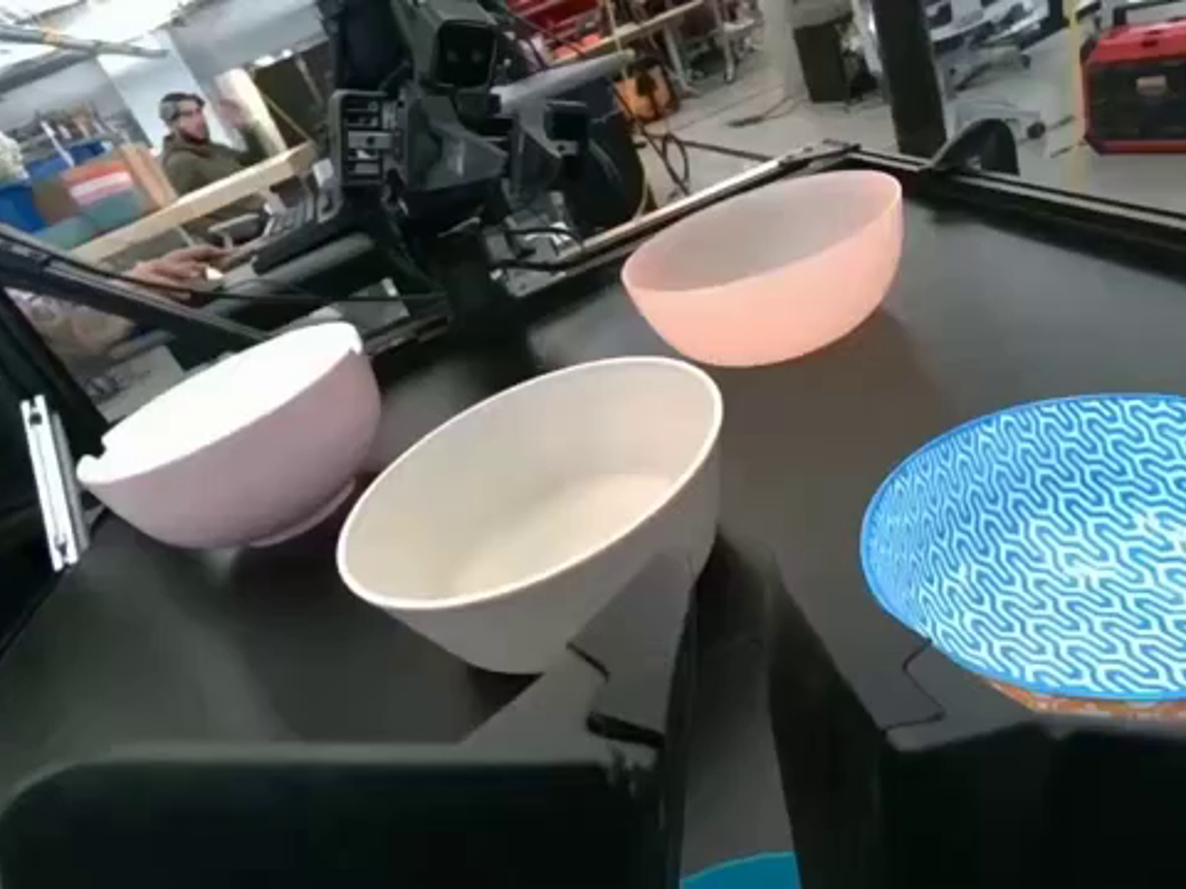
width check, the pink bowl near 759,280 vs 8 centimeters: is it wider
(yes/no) yes
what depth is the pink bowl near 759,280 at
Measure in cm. Depth: 44 centimeters.
